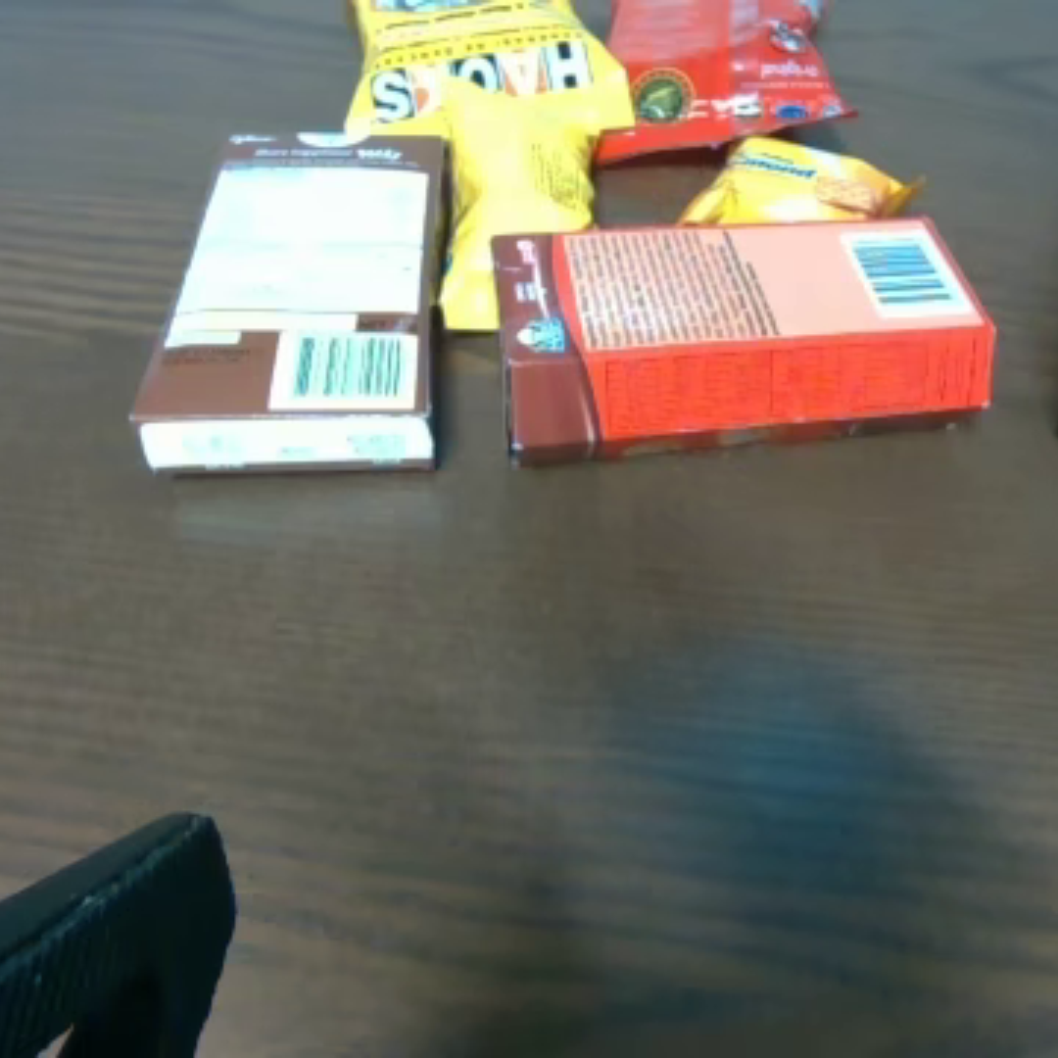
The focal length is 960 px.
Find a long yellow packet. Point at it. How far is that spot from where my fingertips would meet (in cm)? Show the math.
Where the fingertips would meet: pixel (650, 867), depth: about 9.5 cm
Long yellow packet: pixel (512, 45), depth: about 38.1 cm
Forward = object depth - fingertip depth = 38.1 - 9.5 = 28.6 cm
Right of the fingertips: about -5.8 cm
Down from the fingertips: about -22.8 cm
Distance = sqrt(forward^2 + right^2 + down^2) = sqrt(28.6^2 + (-5.8)^2 + (-22.8)^2) = 37.0 cm
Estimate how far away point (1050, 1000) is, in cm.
20.0
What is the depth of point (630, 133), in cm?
37.4
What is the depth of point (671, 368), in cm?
25.7
